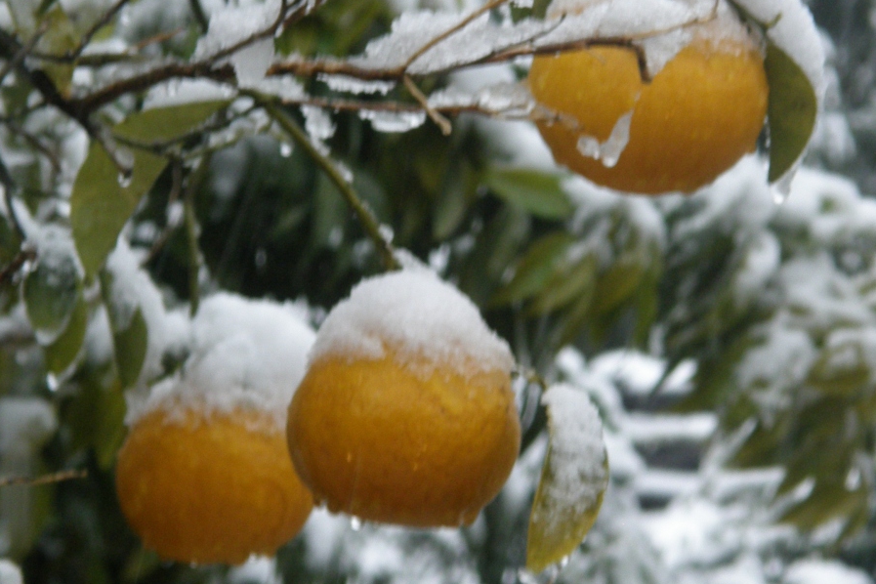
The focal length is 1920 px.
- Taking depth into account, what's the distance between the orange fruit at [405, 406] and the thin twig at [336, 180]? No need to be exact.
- approx. 77 mm
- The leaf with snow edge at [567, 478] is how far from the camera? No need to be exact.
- approx. 613 mm
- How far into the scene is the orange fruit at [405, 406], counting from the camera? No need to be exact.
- approx. 617 mm
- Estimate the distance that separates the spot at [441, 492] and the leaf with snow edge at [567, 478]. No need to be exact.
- approx. 43 mm
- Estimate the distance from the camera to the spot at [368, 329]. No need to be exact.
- approx. 625 mm
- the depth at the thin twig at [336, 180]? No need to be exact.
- approx. 625 mm
